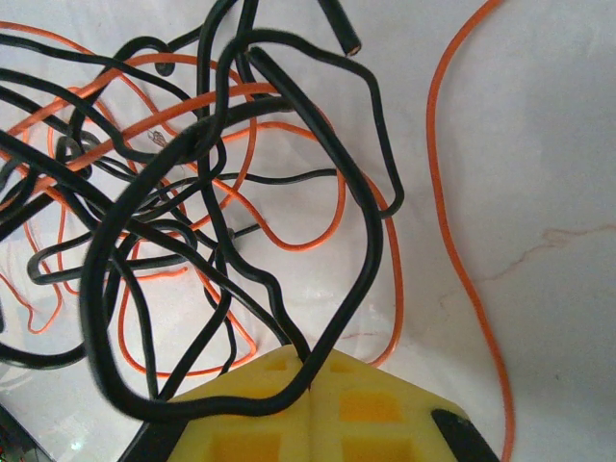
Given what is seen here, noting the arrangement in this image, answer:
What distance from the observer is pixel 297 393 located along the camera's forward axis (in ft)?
0.206

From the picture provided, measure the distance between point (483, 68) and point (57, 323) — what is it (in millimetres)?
279

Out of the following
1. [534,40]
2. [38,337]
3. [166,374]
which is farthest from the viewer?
[38,337]

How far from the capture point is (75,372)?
248mm

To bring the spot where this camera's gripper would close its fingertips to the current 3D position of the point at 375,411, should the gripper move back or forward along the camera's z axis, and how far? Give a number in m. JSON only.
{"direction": "back", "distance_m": 0.023}

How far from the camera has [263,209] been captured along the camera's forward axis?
0.118 metres

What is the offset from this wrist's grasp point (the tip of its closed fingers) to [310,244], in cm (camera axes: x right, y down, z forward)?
(0.0, -3.0, 1.3)

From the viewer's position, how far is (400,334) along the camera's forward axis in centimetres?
10.1

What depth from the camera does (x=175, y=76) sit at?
5.04 inches

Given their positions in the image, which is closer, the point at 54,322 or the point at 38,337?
the point at 54,322

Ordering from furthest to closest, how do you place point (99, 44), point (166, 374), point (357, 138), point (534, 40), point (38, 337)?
point (38, 337), point (166, 374), point (99, 44), point (357, 138), point (534, 40)

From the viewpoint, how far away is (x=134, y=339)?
18.9cm

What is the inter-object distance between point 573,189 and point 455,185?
22 mm

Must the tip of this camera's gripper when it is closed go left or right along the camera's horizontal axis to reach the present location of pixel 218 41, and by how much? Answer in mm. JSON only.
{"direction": "left", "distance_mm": 28}

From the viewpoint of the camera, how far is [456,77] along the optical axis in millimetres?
79

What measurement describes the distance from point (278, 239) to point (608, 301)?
7.8 cm

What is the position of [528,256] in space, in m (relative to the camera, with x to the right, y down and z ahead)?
(0.047, 0.005, 0.079)

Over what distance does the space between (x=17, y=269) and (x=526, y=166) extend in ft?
1.031

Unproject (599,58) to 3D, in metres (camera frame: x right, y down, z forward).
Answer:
(0.051, -0.030, 0.065)

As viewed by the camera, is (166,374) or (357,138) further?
(166,374)

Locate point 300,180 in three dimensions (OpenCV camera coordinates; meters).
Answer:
(-0.001, -0.014, 0.106)

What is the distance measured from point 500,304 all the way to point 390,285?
0.026 m

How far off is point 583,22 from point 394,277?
6.4 centimetres

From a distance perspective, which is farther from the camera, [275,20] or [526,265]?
[275,20]

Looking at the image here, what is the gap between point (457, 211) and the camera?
0.278 ft

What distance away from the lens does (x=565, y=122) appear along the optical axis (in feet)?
0.229

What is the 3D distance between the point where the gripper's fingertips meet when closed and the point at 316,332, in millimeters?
24
